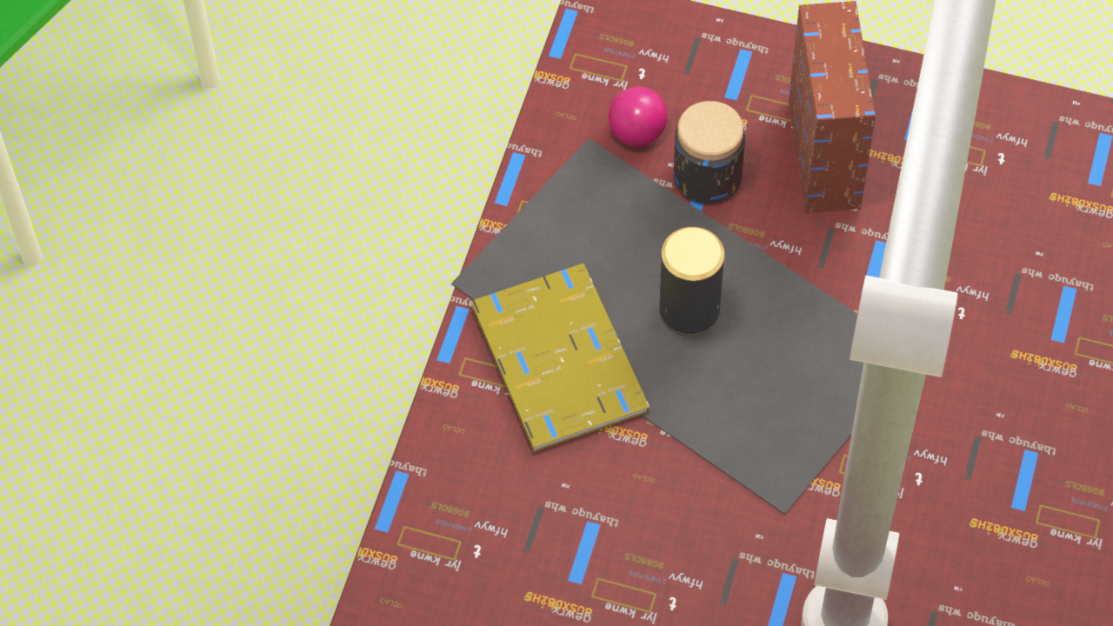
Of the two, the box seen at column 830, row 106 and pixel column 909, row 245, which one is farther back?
The box seen at column 830, row 106.
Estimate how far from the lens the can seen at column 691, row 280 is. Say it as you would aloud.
Two hundred seventy-nine centimetres.
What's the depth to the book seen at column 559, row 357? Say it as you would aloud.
Two hundred eighty-six centimetres.
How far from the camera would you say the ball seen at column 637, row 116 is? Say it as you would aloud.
Two hundred ninety-six centimetres.
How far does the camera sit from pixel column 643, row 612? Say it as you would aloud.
Two hundred seventy-three centimetres.
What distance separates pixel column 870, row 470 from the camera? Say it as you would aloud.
Two hundred twenty-seven centimetres.
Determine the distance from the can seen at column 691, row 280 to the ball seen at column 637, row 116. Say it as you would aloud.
Twenty-six centimetres.
